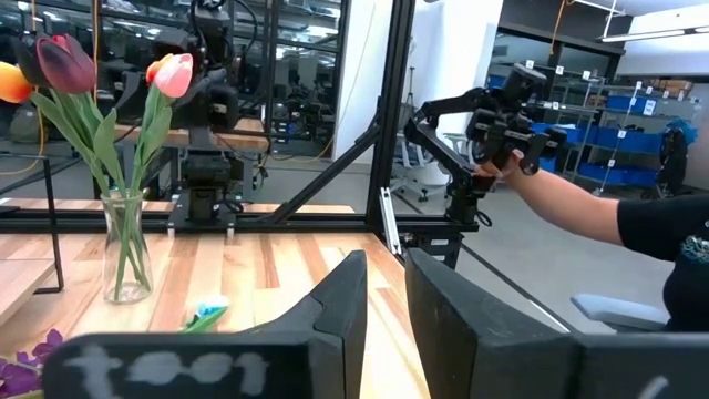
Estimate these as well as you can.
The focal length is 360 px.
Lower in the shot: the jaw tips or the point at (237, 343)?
The point at (237, 343) is lower in the shot.

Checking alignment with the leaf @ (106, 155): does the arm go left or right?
For the leaf @ (106, 155), it's left.

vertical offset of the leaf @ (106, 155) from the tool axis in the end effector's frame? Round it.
It's 3 centimetres down.

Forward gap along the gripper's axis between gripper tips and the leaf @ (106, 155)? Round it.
Something like 28 centimetres.

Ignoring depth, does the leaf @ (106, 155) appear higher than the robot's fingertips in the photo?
Yes.

